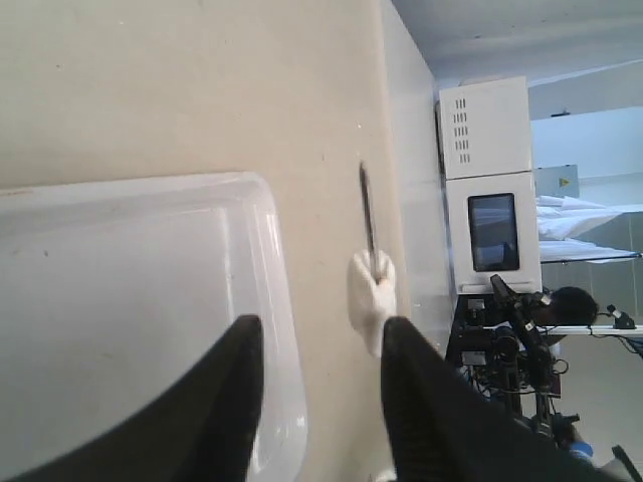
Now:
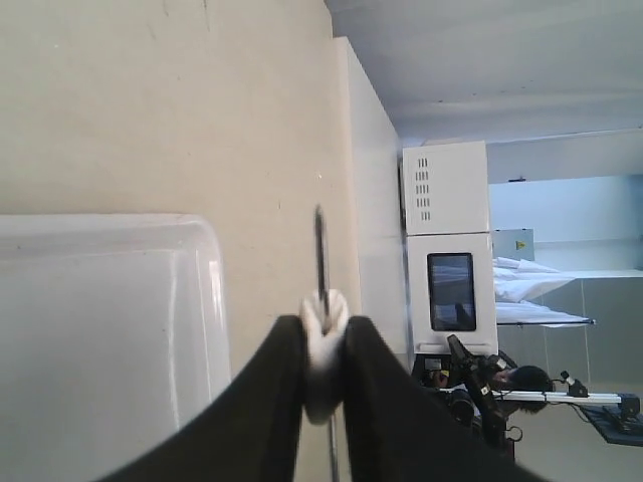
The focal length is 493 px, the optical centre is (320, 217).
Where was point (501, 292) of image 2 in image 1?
[545, 231]
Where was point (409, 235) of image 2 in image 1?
[448, 179]
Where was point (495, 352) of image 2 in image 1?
[539, 290]
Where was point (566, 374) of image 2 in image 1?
[612, 307]
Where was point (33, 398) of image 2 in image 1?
[136, 337]
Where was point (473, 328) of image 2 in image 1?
[516, 268]
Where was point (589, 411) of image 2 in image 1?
[635, 342]
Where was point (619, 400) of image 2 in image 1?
out of view
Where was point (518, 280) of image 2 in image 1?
[562, 218]
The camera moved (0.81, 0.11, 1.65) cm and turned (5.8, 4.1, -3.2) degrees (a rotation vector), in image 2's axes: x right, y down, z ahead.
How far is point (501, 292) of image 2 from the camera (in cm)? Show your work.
Same point in image 1: (545, 231)
Lens distortion: small
With the camera's turn undone = (545, 231) rotated by (-5.8, -4.1, 3.2) degrees = (503, 291)
Shift in x = 503 - 501 = 2 px, too small to triangulate
Depth ~ 341.5 cm
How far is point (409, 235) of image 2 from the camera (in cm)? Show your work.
Same point in image 1: (448, 179)
Lens distortion: small
With the camera's turn undone = (448, 179) rotated by (-5.8, -4.1, 3.2) degrees = (411, 235)
Shift in x = 411 - 409 = 2 px, too small to triangulate
Depth ~ 144.5 cm
